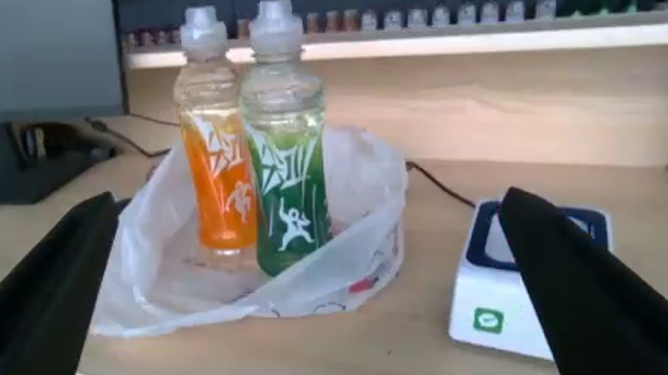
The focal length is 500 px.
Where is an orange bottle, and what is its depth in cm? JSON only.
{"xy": [209, 82], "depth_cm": 42.1}
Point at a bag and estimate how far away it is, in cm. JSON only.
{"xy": [165, 294], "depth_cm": 43.1}
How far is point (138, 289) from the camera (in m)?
0.414
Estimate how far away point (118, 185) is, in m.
0.752
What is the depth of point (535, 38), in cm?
52.0
